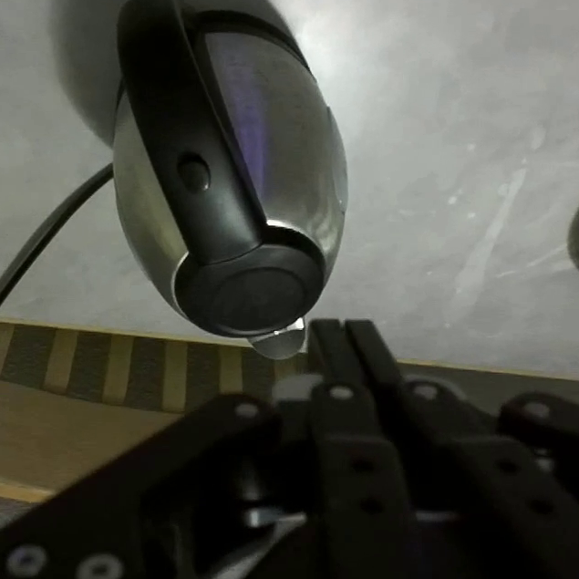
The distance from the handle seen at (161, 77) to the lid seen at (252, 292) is 5 inches.
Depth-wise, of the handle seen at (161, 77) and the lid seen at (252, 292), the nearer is the handle.
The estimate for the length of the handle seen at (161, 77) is 5 inches.
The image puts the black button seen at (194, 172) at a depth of 12 inches.
